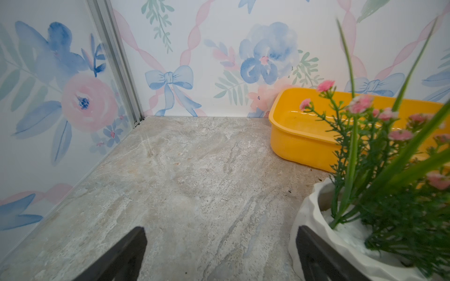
Which direction, right or left, would a camera pan that heads toward the yellow box at <302, 142>? right
Moving the white ribbed pot at <377, 270> the greatest distance sideways to touch a side border, which border, left or right, would it touch? left
